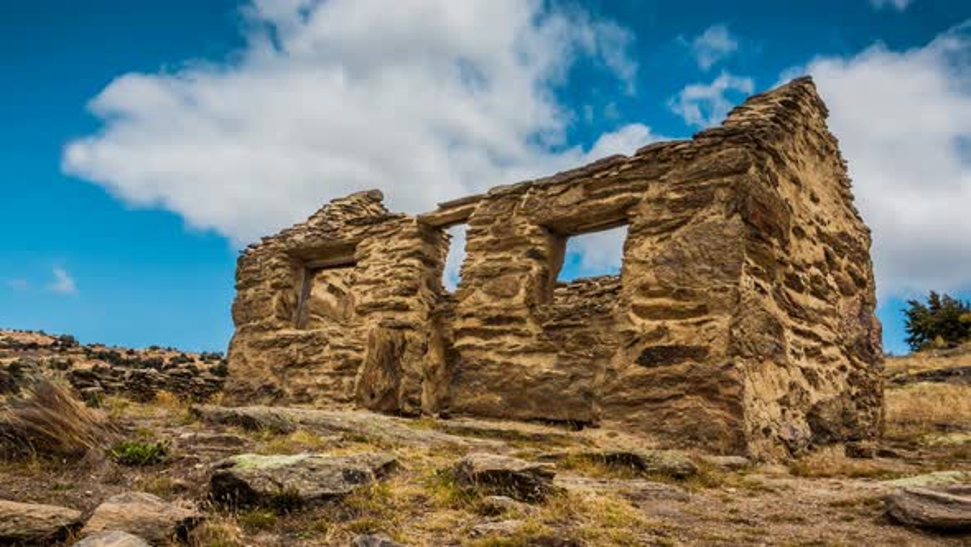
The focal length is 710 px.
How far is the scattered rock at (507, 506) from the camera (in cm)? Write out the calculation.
Edges: (479, 506), (536, 507)
Physical size ≈ 32.5 cm
Size in pixels = √((536 − 479)² + (507 − 506)²) = 57 px
Depth = focal length × physical size ÷ size in pixels = 710 × 32.5 ÷ 57 = 404.8 cm
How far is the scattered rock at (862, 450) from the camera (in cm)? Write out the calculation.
Edges: (845, 449), (879, 449)
Physical size ≈ 39.0 cm
Size in pixels = 879 − 845 = 34 px
Depth = focal length × physical size ÷ size in pixels = 710 × 39.0 ÷ 34 = 814.4 cm
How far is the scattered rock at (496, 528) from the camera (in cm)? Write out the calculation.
Edges: (469, 530), (521, 526)
Physical size ≈ 27.3 cm
Size in pixels = √((521 − 469)² + (530 − 526)²) = 52 px
Depth = focal length × physical size ÷ size in pixels = 710 × 27.3 ÷ 52 = 372.8 cm
